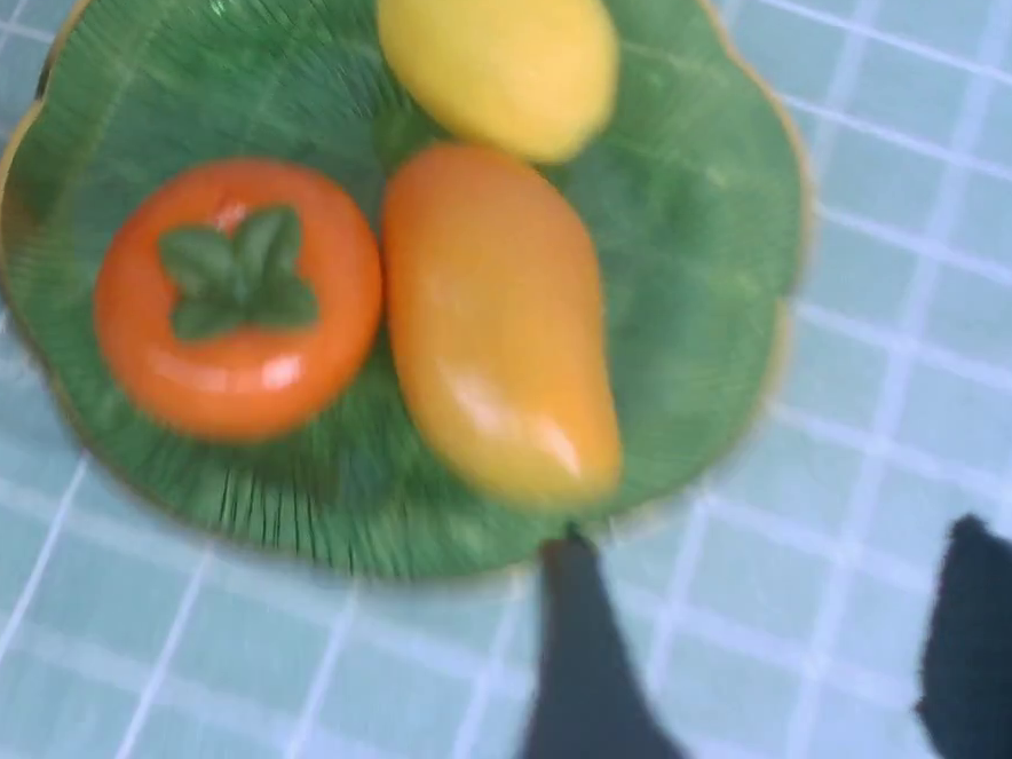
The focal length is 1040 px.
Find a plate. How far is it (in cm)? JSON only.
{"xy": [212, 62], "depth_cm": 37.8}
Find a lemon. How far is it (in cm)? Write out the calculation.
Position in the image: (497, 36)
Endpoints: (382, 49), (618, 49)
Apparent size = 618 − 382 = 236 px
True size ≈ 7.4 cm
Depth = focal length × true size ÷ apparent size = 1040 × 7.4 ÷ 236 = 32.6 cm
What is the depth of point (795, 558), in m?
0.348
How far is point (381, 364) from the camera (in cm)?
35.4
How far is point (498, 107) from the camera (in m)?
0.318
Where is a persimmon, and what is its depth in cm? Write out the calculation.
Position in the image: (237, 293)
Endpoints: (94, 299), (381, 299)
Apparent size = 381 − 94 = 287 px
True size ≈ 8.6 cm
Depth = focal length × true size ÷ apparent size = 1040 × 8.6 ÷ 287 = 31.2 cm
